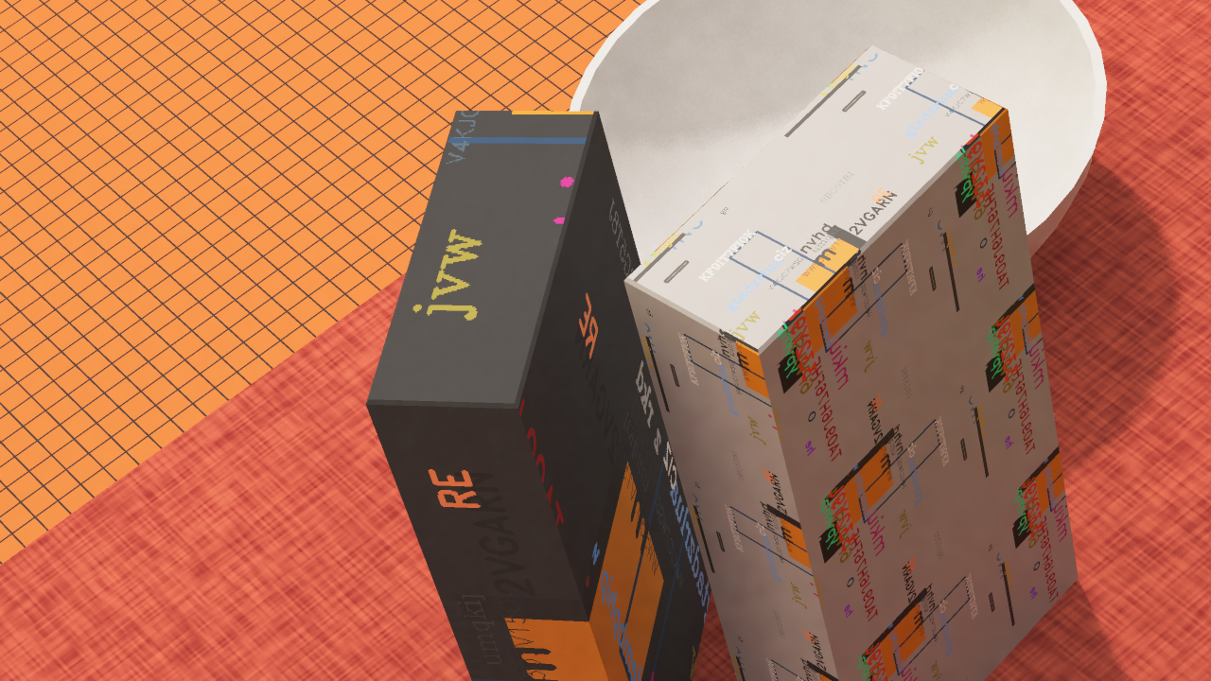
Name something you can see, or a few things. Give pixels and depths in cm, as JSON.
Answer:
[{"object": "box", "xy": [537, 415], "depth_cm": 73.9}]

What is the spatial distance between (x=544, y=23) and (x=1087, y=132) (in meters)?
1.19

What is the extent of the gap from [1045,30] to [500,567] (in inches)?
10.87

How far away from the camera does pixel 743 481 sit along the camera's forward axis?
2.503ft

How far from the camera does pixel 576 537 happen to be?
77.0 cm

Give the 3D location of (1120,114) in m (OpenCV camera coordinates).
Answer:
(0.149, -0.065, 0.981)

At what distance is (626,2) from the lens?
2094mm

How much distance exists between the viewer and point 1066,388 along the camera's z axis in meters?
0.92

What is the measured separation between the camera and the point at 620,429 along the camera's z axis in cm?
80.4

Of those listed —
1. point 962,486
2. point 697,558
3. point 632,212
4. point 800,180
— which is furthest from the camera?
point 632,212

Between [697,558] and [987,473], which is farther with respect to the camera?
[697,558]

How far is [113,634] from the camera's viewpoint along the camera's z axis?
926 mm

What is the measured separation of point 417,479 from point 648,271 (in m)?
0.07

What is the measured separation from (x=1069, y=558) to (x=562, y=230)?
187 mm

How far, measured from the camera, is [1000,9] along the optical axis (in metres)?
0.97

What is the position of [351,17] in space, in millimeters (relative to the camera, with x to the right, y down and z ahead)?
(-160, -204, 2134)

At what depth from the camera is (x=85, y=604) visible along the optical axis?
0.94 meters
